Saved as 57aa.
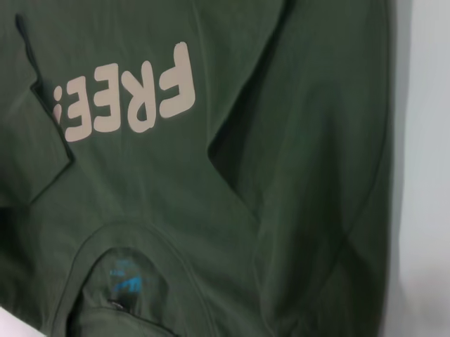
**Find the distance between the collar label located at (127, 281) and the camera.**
32 cm or so.

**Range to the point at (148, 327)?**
31 cm.

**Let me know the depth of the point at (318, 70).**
I'd say 22 cm.

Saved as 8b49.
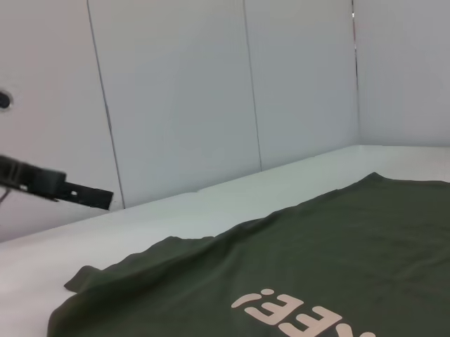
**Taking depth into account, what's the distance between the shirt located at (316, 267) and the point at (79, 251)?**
Just about 37 cm.

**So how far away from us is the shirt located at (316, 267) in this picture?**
About 48 cm from the camera.

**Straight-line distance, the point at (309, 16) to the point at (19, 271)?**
Close to 95 cm.

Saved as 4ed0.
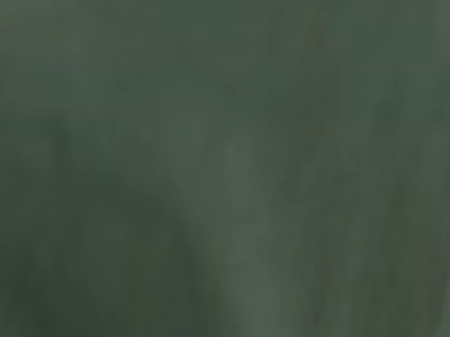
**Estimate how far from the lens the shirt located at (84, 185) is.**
26 cm, roughly.

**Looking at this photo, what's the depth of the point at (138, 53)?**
Approximately 27 cm.

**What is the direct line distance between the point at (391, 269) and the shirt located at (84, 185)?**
My estimate is 9 cm.

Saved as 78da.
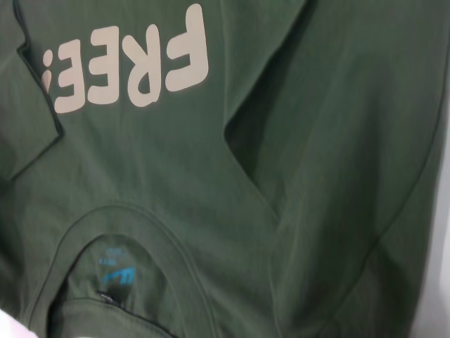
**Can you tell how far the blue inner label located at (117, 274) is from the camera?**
Depth: 29 cm.

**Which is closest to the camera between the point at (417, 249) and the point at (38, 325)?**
The point at (417, 249), I think.

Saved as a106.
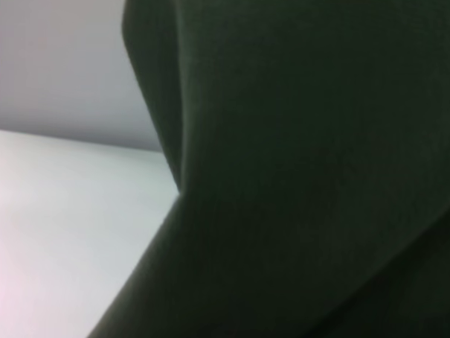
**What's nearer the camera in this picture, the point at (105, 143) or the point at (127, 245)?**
It looks like the point at (127, 245) is nearer.

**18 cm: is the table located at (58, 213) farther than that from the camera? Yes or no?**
Yes.

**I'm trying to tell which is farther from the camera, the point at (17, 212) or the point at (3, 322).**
That's the point at (17, 212).

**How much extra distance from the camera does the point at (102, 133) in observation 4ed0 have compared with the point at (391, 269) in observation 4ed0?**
Around 4 cm deeper.

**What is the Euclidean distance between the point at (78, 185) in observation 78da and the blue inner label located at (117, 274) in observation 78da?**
roughly 7 cm

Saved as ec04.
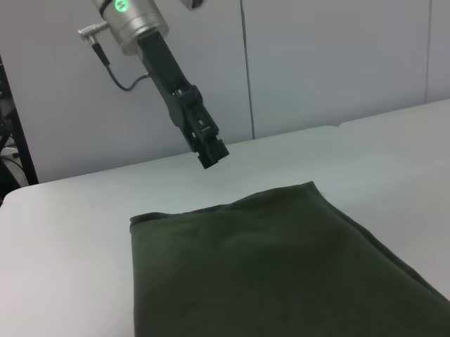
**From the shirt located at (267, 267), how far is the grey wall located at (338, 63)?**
approx 56 cm

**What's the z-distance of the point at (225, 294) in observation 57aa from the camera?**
That's 26 cm.

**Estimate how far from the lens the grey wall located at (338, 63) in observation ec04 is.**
Looks like 83 cm.

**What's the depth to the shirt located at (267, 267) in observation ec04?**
39 cm.

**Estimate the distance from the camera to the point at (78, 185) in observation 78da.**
32 cm.

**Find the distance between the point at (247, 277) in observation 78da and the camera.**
Maybe 23 cm.

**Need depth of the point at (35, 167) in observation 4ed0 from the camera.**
Around 27 cm.

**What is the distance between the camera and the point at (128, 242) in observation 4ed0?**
Somewhere near 25 cm.

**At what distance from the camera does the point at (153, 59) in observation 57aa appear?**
It's roughly 31 cm from the lens.

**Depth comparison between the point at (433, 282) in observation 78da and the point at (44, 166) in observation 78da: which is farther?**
The point at (44, 166) in observation 78da is more distant.

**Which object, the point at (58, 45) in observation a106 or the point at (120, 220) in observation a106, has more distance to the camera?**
Farther: the point at (58, 45) in observation a106

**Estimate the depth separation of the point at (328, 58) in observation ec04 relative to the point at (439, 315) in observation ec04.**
50 cm farther.

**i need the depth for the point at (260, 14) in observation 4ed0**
It's 26 cm away.

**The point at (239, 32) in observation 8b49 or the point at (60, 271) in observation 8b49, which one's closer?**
The point at (60, 271) in observation 8b49 is closer to the camera.

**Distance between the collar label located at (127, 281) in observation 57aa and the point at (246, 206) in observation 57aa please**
It comes to 13 cm.

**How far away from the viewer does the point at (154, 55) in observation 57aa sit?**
31 cm or so.

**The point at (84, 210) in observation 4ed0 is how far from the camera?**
It's 26 cm away.

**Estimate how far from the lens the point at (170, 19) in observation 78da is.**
I'd say 27 cm.

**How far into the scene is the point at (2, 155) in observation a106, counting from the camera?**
51 cm, roughly.

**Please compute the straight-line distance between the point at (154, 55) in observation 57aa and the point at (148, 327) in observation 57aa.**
Best guess: 20 cm.

